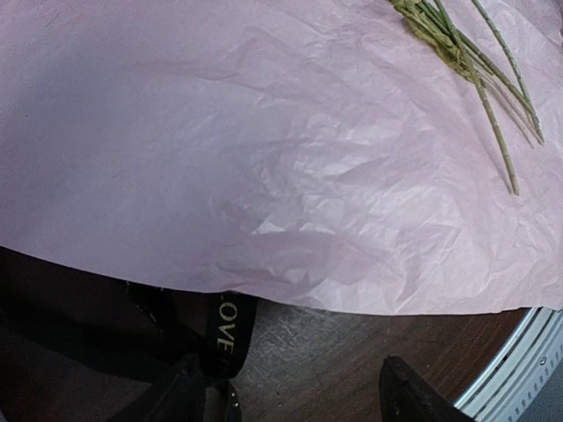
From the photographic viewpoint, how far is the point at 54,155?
11.9 cm

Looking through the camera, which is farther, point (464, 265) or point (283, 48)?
point (464, 265)

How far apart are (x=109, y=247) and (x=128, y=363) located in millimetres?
71

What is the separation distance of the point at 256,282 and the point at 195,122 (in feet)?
0.267

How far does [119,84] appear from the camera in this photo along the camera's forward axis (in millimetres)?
128

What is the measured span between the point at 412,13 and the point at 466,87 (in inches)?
2.53

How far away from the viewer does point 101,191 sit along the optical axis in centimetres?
12.2

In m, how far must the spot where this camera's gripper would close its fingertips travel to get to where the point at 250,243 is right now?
0.060

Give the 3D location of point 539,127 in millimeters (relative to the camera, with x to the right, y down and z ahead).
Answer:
(218, -80, 185)

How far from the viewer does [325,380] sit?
0.161 m

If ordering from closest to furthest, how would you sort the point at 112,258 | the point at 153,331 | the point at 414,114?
the point at 112,258 → the point at 153,331 → the point at 414,114

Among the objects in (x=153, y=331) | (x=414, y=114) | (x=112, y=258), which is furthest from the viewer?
(x=414, y=114)

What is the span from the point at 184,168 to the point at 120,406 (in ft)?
0.489

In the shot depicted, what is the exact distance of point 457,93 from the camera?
0.554ft

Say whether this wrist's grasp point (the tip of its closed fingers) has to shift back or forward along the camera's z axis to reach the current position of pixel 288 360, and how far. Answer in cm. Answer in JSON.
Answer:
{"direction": "forward", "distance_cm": 6.2}

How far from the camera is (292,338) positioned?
0.510 ft

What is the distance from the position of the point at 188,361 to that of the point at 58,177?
0.114 meters

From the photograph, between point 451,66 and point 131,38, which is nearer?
point 131,38

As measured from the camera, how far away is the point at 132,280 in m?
0.118

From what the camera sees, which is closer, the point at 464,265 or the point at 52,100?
the point at 52,100

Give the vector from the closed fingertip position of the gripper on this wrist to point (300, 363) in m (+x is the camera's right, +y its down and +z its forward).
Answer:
(0.006, 0.029, 0.064)

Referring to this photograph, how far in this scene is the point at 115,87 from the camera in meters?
0.128

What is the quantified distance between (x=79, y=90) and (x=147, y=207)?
81 mm

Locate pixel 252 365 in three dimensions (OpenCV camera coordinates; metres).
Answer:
(-0.020, 0.081, 0.152)

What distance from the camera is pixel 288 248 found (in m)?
0.136

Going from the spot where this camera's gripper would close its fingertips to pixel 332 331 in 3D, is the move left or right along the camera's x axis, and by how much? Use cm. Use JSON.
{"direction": "right", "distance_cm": 2.4}

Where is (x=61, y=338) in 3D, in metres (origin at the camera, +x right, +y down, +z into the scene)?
(-0.134, 0.069, 0.130)
